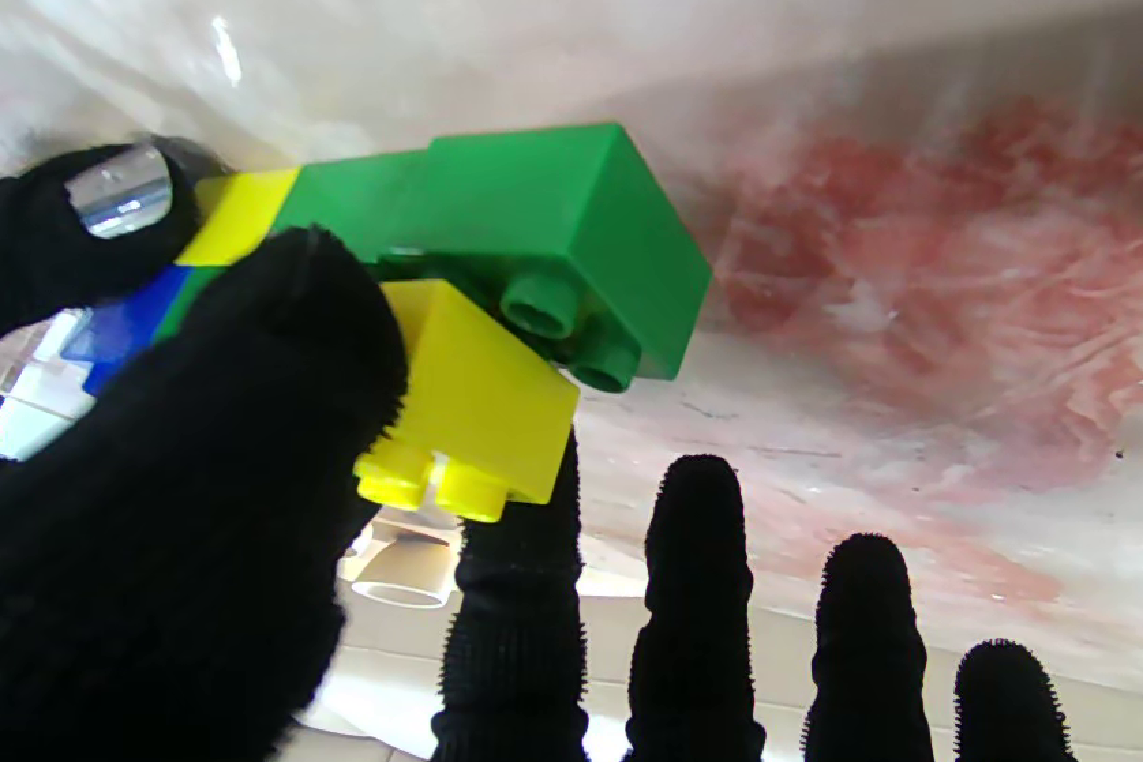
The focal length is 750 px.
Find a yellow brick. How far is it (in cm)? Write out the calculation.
Pixel: (486, 417)
Edges: (455, 513), (485, 312)
Apparent size = sqrt((485 - 455)^2 + (513 - 312)^2) = 203 px
Physical size ≈ 2.9 cm
Distance = focal length * physical size / apparent size = 750 * 2.9 / 203 = 10.7 cm
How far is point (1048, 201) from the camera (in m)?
0.091
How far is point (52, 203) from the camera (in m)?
0.122
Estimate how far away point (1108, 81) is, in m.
0.074
